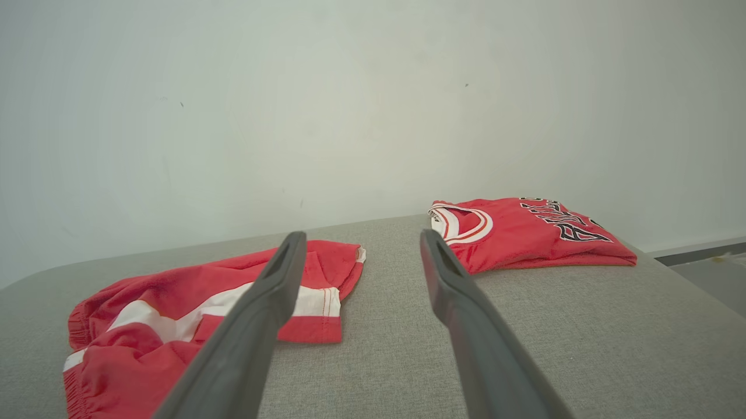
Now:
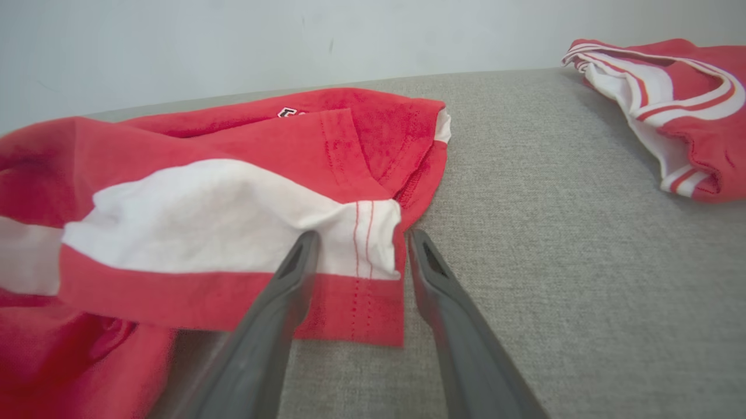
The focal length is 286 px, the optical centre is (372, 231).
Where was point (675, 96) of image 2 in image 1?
[459, 232]
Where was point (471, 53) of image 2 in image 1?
[390, 203]
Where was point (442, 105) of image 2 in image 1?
[359, 245]
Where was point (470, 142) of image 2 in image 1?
[375, 260]
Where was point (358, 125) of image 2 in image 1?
[320, 259]
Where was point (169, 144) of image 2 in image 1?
[240, 273]
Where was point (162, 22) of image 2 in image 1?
[186, 192]
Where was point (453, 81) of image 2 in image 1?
[372, 226]
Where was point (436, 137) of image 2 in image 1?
[357, 260]
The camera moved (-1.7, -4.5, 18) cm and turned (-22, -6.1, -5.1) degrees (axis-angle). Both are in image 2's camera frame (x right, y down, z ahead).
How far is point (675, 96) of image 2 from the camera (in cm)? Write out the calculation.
Match in image 1: (459, 232)
Lens distortion: too large to triangulate
Depth by eye ~ 15.1 cm
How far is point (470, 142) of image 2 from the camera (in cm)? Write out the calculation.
Match in image 1: (375, 260)
Lens distortion: small
Corrected for the turn = (375, 260) rotated by (22, 6.1, 5.1) degrees = (409, 149)
Parallax in x = 409 - 470 = -61 px
Pixels from centre = 409 - 372 = 37 px
Depth = (focal length * move right - pixels from centre * move ahead) / parallax = (286 * (-1.7) - 37 * 18) / (-61) = (-486.2 - 666) / (-61) = -1152.2 / (-61) = 18.9 cm
